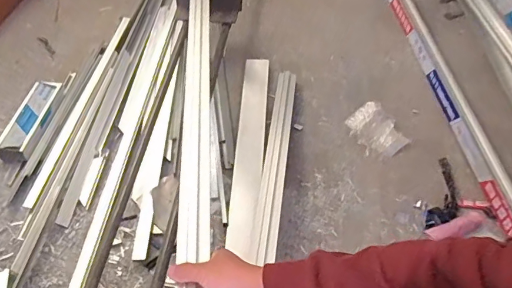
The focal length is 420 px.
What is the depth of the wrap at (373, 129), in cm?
99.6
